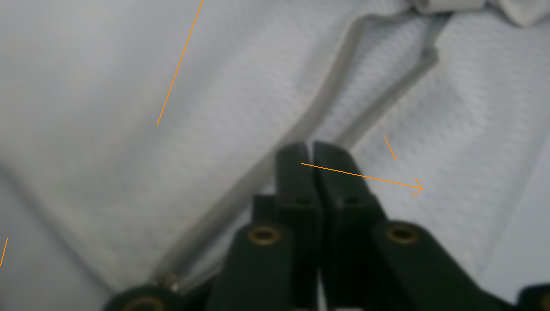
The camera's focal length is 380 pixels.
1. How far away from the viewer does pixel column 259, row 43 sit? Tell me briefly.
18.1 centimetres or so.
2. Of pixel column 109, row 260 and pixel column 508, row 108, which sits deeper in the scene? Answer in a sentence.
Pixel column 508, row 108 sits farther back.
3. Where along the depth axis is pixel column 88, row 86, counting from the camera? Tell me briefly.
About 15.4 centimetres from the camera.
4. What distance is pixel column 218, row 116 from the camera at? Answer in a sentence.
It's about 15.5 centimetres away.
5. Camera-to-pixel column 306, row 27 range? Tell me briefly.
Maybe 19.0 centimetres.
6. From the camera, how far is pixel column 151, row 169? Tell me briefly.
About 13.8 centimetres.
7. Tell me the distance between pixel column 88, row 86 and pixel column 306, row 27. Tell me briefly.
Straight line: 10.5 centimetres.
